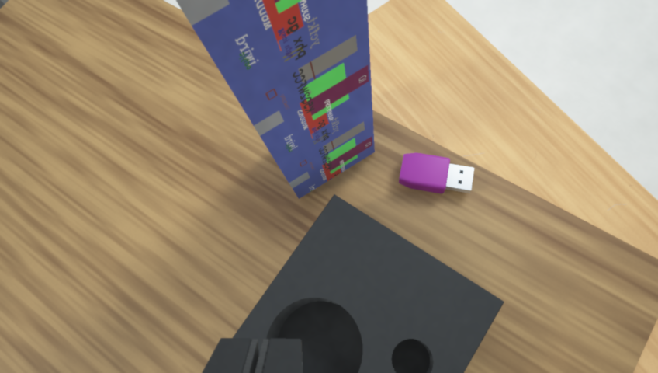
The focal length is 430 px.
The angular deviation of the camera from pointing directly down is 20 degrees.
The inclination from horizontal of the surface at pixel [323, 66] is 90 degrees.
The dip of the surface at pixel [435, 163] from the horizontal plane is 0 degrees.
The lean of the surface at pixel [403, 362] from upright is 90 degrees.
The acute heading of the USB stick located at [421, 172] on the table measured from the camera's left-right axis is 13 degrees.
